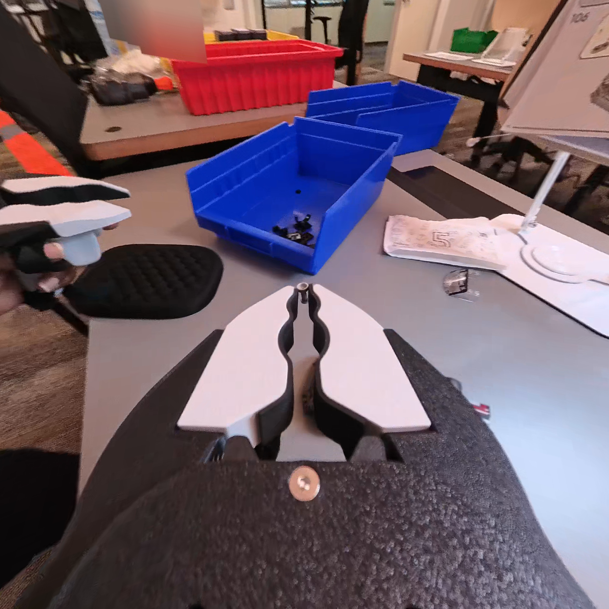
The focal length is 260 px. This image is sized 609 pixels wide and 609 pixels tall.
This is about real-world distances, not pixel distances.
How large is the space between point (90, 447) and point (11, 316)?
156.8 centimetres

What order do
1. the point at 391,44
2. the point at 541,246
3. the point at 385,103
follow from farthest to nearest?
the point at 391,44, the point at 385,103, the point at 541,246

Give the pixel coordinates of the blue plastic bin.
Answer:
[349, 204]

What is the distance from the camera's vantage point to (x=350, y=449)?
0.237 ft

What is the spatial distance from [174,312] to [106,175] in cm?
55.0

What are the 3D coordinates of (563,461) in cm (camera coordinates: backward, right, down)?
(-21.5, 21.8, 13.2)

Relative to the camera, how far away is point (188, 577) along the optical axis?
0.039m

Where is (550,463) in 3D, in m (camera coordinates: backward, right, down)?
(-0.214, 0.206, 0.133)

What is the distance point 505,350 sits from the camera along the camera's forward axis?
282mm

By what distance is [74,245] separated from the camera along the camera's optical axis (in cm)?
22.7

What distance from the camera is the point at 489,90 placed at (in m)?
1.444

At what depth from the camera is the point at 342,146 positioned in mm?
481

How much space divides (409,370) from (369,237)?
36.8cm

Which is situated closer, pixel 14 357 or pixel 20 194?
pixel 20 194

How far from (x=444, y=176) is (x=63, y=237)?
647 millimetres

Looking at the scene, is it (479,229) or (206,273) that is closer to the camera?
(206,273)

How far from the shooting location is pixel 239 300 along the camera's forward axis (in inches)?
13.04

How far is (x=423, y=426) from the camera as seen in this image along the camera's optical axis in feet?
0.209
